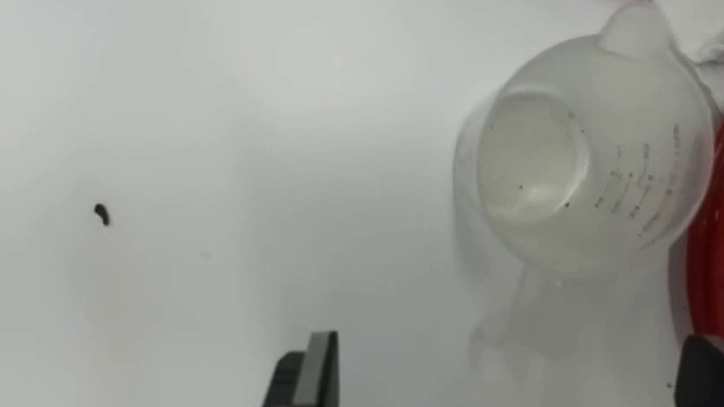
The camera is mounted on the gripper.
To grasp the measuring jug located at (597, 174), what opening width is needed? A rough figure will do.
11 centimeters
